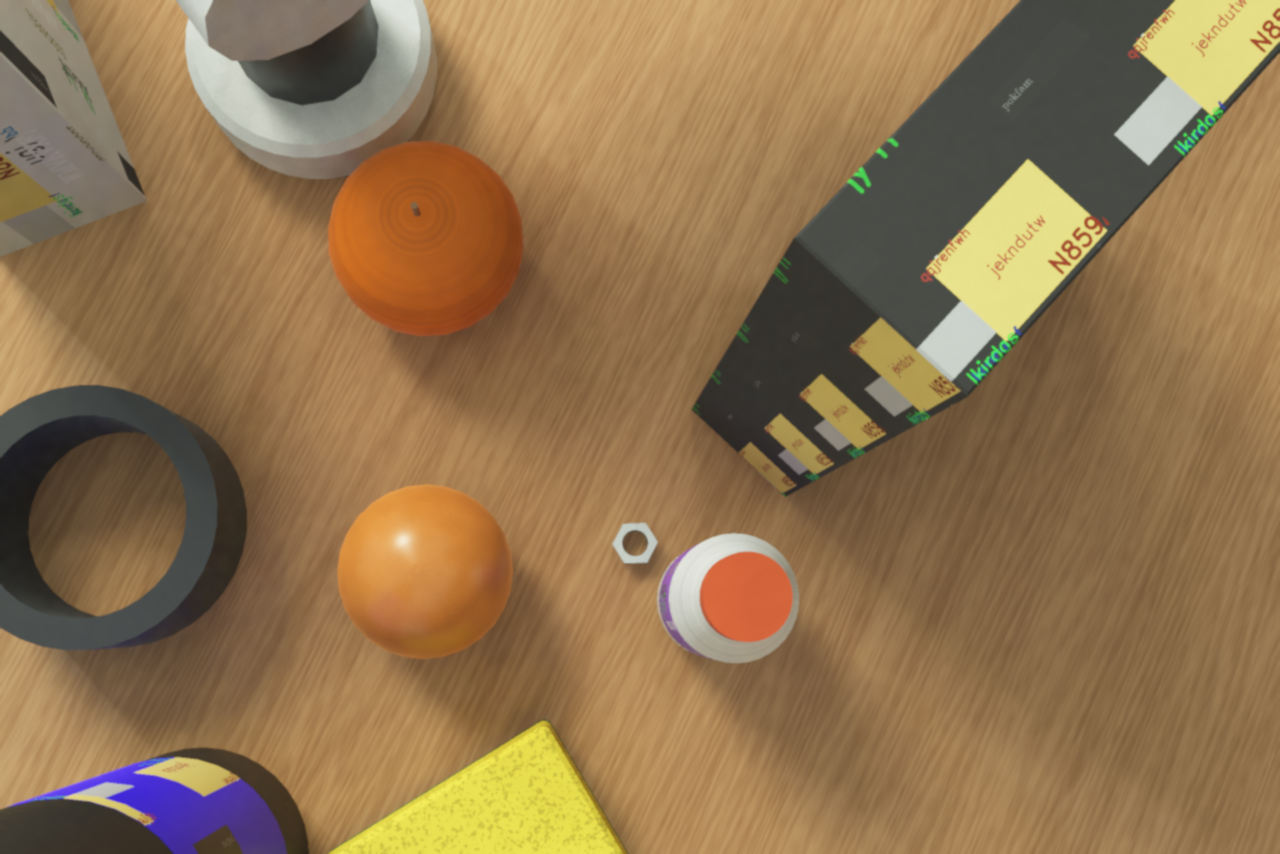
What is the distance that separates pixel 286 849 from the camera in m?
0.503

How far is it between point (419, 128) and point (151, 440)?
17.3 centimetres

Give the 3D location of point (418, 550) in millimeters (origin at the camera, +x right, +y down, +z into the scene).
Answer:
(-80, 45, 494)

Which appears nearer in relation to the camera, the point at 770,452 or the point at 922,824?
the point at 770,452

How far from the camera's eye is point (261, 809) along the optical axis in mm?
494

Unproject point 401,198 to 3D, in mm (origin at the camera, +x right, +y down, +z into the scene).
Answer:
(-89, -85, 507)

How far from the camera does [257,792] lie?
1.658ft

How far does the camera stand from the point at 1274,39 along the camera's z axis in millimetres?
326

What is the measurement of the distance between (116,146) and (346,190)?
11.0 cm

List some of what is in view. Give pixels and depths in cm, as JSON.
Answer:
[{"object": "bottle", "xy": [729, 599], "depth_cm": 45.2}]

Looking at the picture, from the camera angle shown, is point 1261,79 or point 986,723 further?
point 1261,79

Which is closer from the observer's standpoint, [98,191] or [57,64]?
[57,64]

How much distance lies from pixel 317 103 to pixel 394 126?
0.103 ft

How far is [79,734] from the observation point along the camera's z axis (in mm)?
542

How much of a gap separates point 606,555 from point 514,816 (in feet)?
0.369

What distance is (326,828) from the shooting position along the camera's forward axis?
0.542 m

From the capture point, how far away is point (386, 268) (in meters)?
0.508

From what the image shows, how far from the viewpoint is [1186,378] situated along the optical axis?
23.10 inches
